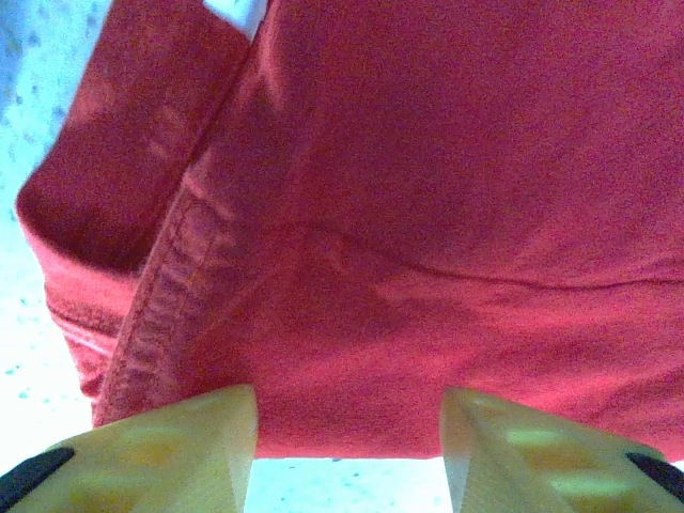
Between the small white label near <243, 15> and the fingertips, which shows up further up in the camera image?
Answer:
the small white label near <243, 15>
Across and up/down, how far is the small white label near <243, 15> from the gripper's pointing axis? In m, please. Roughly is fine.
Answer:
0.02 left / 0.08 up
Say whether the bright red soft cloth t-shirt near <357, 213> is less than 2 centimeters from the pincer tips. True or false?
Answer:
false
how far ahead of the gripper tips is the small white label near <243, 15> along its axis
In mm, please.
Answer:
26
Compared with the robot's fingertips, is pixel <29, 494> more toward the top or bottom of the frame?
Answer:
bottom
